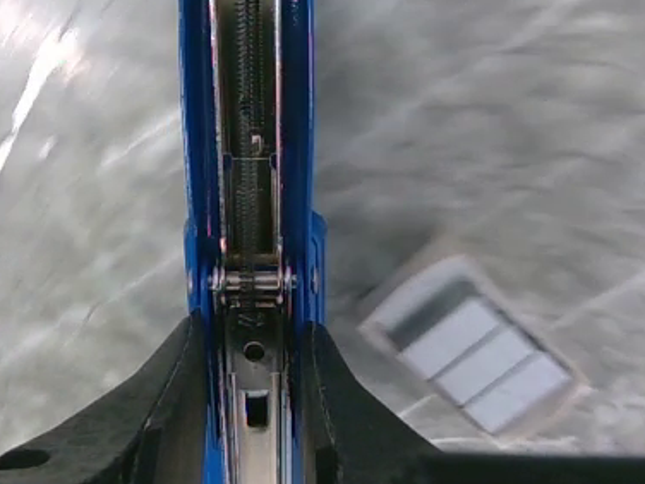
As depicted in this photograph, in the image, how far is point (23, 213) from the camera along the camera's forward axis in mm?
162

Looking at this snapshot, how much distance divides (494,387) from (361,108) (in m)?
0.080

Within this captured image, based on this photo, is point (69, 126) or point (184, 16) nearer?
point (184, 16)

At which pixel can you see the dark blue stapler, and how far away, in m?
[246, 98], 0.122 m

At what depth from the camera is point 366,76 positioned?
154 mm

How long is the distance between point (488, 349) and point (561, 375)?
0.022 m

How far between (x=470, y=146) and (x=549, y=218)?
2.9 centimetres

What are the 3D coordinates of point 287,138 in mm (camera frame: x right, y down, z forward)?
(-7, -19, 126)

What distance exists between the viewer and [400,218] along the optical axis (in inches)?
6.67

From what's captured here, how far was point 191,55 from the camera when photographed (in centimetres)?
12.1

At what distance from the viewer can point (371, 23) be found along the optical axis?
0.149m

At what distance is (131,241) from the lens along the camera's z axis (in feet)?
0.548

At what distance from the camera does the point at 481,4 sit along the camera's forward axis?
5.86 inches

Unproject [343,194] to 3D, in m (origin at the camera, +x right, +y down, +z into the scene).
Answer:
(0.005, -0.011, 0.166)

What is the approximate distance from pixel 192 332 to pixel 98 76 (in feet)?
0.208

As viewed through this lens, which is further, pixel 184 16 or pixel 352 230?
pixel 352 230

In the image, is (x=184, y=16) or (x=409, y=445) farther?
(x=184, y=16)

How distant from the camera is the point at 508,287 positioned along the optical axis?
0.180 meters
